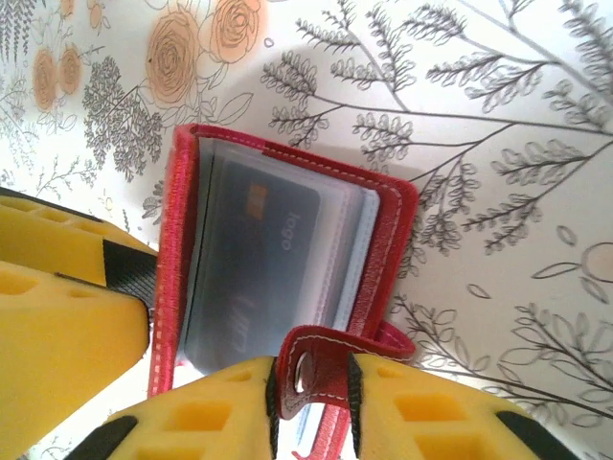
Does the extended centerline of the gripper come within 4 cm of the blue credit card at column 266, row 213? yep
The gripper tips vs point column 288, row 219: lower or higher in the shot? lower
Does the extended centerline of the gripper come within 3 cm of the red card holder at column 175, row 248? nope
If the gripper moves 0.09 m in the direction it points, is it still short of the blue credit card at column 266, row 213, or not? nope
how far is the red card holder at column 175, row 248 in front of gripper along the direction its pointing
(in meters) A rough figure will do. 0.03 m
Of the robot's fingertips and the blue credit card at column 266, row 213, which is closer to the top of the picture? the blue credit card at column 266, row 213
